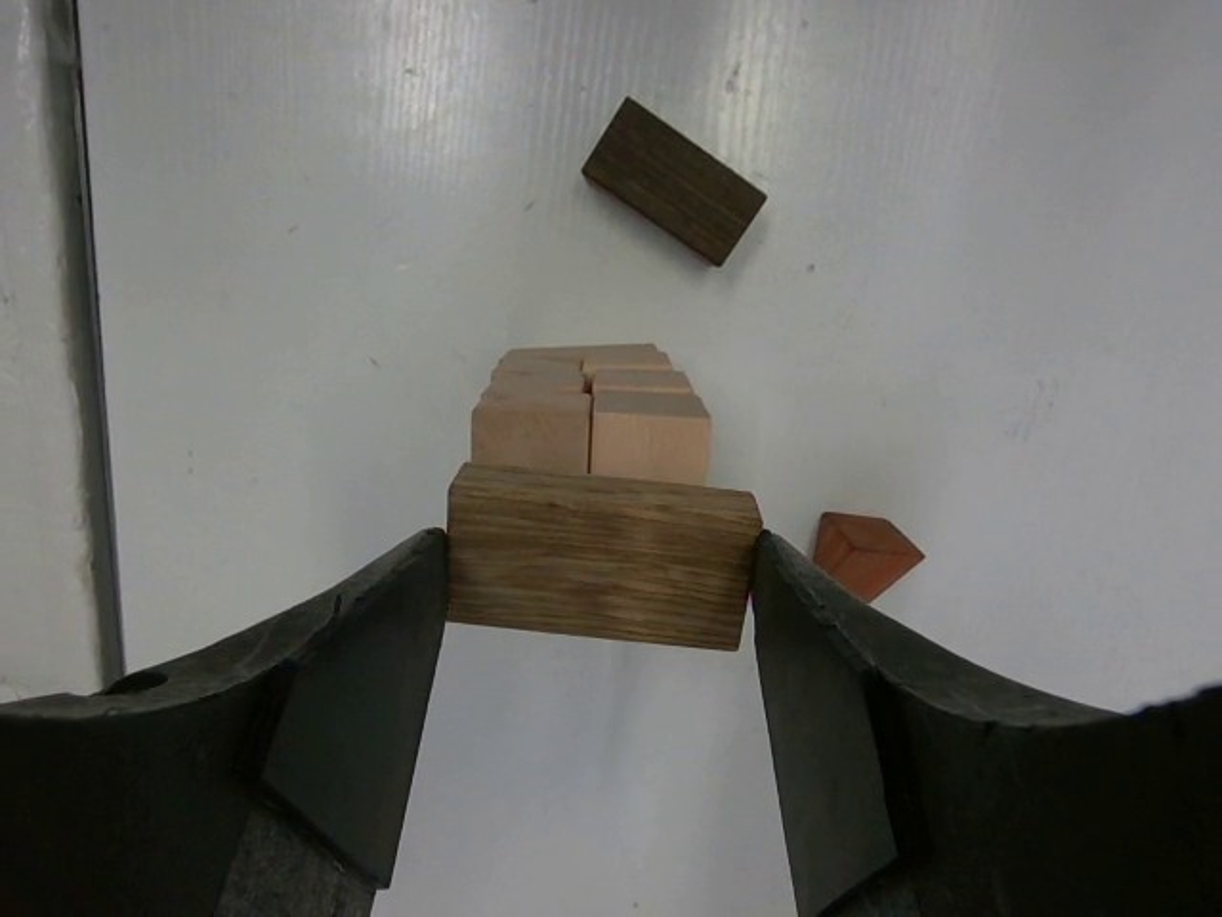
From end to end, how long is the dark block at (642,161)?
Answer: 59 millimetres
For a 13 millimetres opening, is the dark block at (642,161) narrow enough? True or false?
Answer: False
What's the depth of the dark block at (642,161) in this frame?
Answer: 259 millimetres
